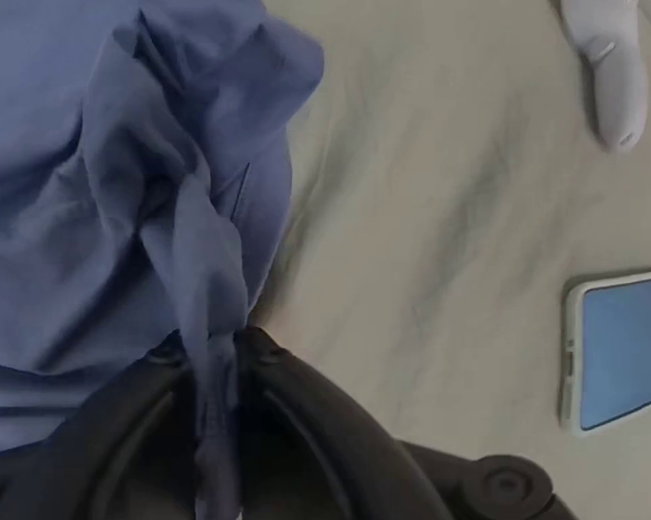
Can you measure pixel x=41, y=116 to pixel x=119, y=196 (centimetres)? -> 5.9 centimeters.
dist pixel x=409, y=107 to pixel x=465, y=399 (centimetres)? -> 13.9 centimeters.
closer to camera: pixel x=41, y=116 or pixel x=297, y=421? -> Pixel x=297, y=421.
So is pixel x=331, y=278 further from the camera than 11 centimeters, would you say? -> Yes.
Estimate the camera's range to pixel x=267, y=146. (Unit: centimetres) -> 15.2 centimeters.
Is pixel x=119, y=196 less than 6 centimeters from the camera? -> No.
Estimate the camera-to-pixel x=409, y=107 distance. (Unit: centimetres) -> 18.2 centimeters.
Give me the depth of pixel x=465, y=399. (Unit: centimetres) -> 16.6 centimeters.
